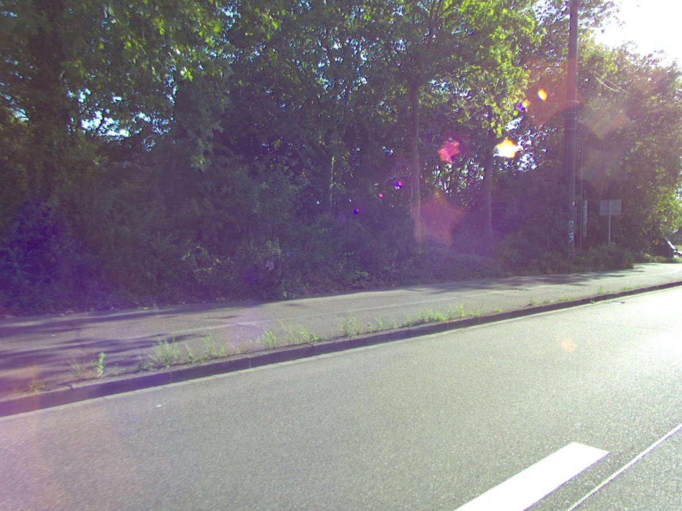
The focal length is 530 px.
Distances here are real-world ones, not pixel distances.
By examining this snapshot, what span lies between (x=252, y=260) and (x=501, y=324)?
16.1 feet

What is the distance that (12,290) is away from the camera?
7.70m

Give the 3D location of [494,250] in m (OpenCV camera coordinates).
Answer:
(5.43, -0.18, 19.30)

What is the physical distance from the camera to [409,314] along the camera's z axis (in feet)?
29.0

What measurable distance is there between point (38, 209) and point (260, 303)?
13.5ft

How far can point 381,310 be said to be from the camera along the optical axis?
9529mm

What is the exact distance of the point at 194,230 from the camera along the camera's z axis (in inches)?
422

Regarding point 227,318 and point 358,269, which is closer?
point 227,318

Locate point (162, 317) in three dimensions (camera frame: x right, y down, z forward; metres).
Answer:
(-2.75, 0.92, 8.02)

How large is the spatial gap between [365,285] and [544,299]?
13.1 feet

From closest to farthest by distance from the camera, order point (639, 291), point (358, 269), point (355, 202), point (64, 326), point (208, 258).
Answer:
point (64, 326)
point (208, 258)
point (358, 269)
point (639, 291)
point (355, 202)

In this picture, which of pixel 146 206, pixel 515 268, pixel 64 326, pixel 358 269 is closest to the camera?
pixel 64 326

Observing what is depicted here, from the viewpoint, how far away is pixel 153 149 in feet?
37.4

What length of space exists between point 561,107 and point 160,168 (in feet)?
85.0

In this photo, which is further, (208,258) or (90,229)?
(208,258)

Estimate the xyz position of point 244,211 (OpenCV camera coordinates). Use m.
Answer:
(-2.05, -0.89, 11.09)

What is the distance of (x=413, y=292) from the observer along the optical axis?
40.1 ft

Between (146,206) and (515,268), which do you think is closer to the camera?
(146,206)

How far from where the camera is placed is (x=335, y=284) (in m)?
12.4

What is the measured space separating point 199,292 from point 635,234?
41205mm

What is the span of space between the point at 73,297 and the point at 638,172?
42.9m

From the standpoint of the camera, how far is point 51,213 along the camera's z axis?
28.0 feet

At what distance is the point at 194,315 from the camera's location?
27.4 ft
